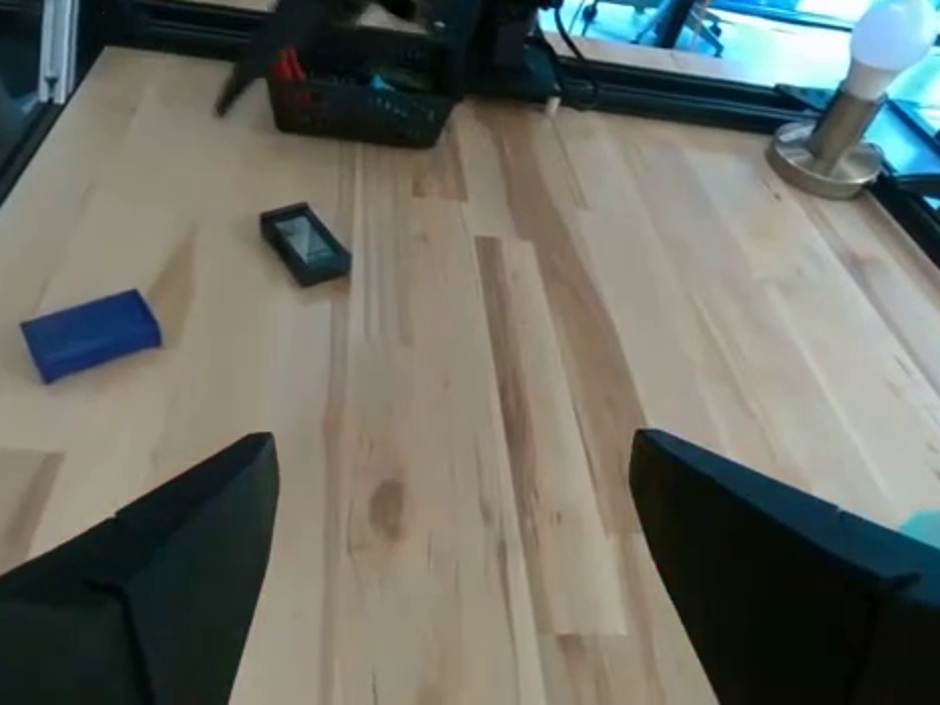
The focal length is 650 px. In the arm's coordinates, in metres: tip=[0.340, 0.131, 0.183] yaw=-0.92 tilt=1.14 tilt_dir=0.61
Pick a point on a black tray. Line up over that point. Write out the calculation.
Black tray: pixel (362, 103)
Going straight down, the gripper lands: below the picture
Error right in the picture ≈ -0.035 m
Error up in the picture ≈ 0.421 m
Picture right, in the arm's axes = (cos(yaw), sin(yaw)) = (cos(-0.92), sin(-0.92)) = (0.606, -0.796)
Picture up, in the arm's axes = (-sin(yaw), cos(yaw)) = (0.796, 0.606)
Move = error right × picture right + error up × picture up = -0.035 × (0.606, -0.796) + 0.421 × (0.796, 0.606) = (0.314, 0.283) m
Goal = tip + move = (0.340, 0.131) + (0.314, 0.283) = (0.654, 0.414) m
Distance to move = √(0.314² + 0.283²) = 0.423 m
Lined up already (within 0.02 m)? 0.423 ≥ 0.02, so no
